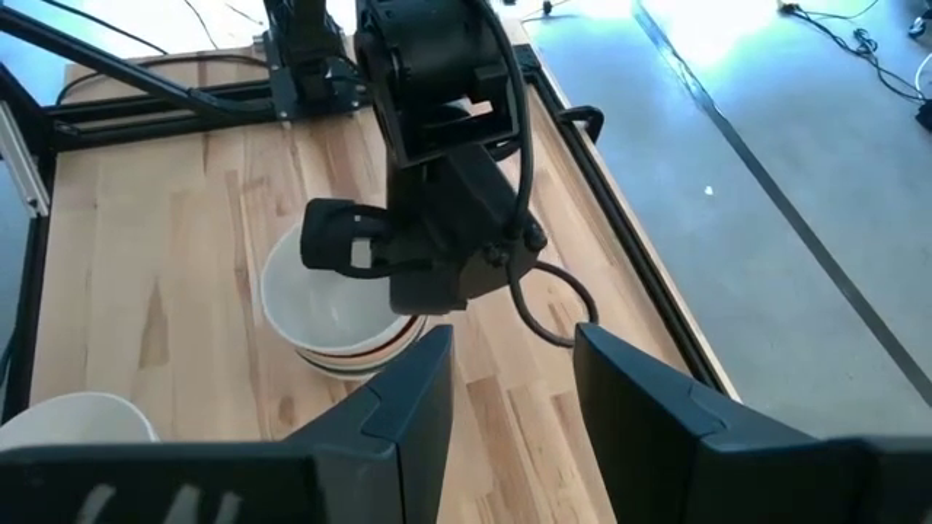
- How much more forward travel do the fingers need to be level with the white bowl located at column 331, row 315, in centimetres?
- 34.8 cm
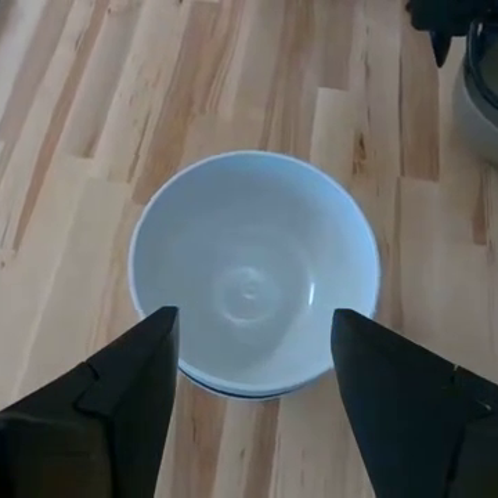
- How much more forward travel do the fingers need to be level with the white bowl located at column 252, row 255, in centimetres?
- 22.2 cm
